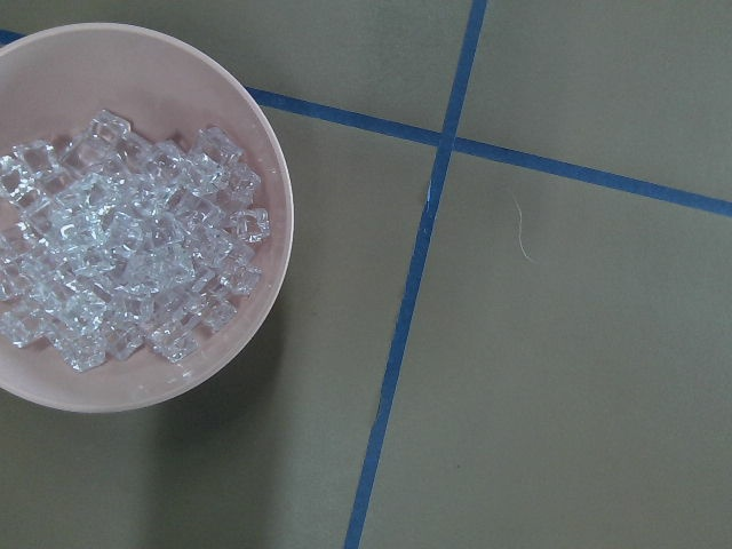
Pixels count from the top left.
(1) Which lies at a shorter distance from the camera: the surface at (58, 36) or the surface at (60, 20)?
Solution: The surface at (58, 36), I think.
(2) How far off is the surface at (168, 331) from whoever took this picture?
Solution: Maybe 32.5 cm.
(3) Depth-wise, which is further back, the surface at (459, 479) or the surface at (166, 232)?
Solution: Probably the surface at (459, 479).
